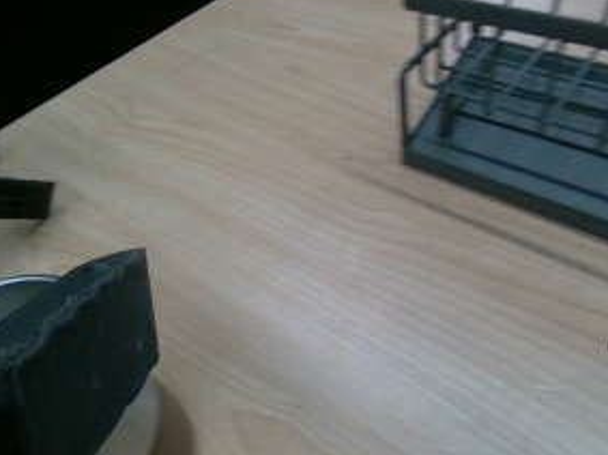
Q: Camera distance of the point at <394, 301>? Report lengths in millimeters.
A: 222 mm
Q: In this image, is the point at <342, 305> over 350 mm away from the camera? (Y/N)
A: N
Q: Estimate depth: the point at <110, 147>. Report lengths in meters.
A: 0.352 m
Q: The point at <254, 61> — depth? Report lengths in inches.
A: 15.6 in
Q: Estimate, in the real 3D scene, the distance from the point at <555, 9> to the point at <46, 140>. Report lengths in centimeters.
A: 41.9 cm
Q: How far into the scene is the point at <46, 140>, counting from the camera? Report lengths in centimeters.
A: 37.3 cm
